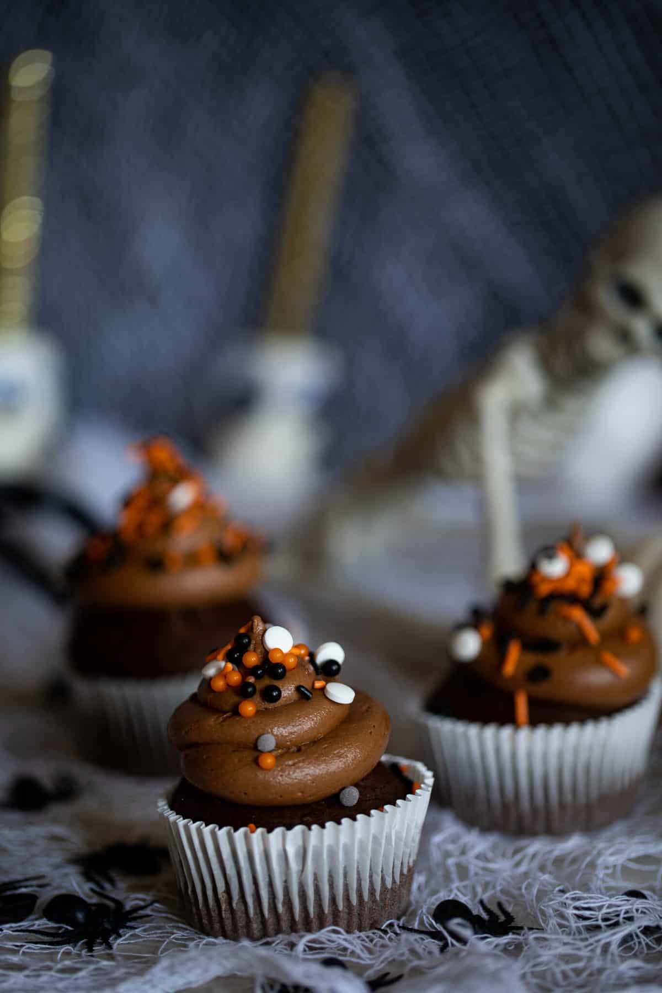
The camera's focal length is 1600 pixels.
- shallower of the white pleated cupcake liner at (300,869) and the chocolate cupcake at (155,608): white pleated cupcake liner
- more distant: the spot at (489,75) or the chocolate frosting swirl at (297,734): spot at (489,75)
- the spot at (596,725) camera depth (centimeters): 41.9
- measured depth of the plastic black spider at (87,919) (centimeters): 37.9
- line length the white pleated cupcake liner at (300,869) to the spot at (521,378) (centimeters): 21.5
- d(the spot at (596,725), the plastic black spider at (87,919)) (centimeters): 14.0
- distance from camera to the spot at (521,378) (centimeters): 52.9
